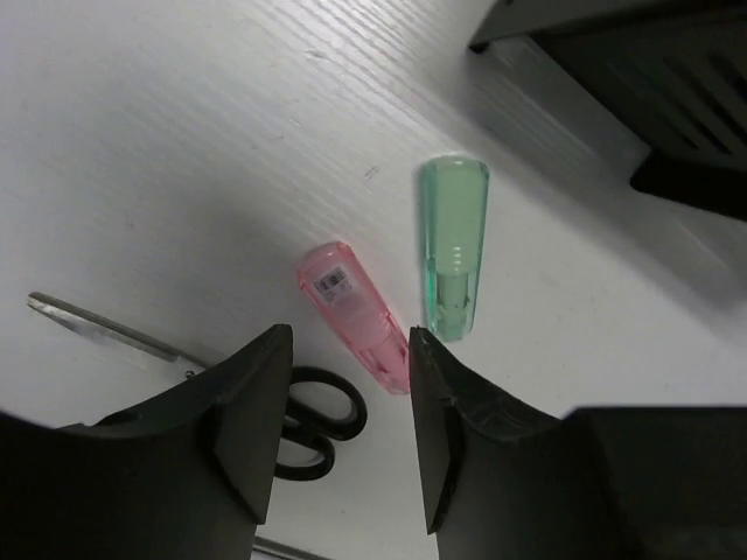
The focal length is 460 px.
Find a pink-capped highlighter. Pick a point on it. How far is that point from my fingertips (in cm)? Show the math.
Where the fingertips would meet: at (348, 336), depth ≈ 14.9 cm
Pink-capped highlighter: at (333, 277), depth ≈ 19.2 cm
Forward = object depth - fingertip depth = 19.2 - 14.9 = 4.3 cm
Right of the fingertips ≈ -0.8 cm
Down from the fingertips ≈ -2.0 cm
Straight-line distance = √(forward² + right² + down²) = √(4.3² + (-0.8)² + (-2.0)²) = 4.8 cm
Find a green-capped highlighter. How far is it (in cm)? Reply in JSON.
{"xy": [455, 181], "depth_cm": 18.5}
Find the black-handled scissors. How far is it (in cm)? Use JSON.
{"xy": [309, 428], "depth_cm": 22.7}
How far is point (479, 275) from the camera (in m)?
0.206
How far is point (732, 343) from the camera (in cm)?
26.2
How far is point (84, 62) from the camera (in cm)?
15.9
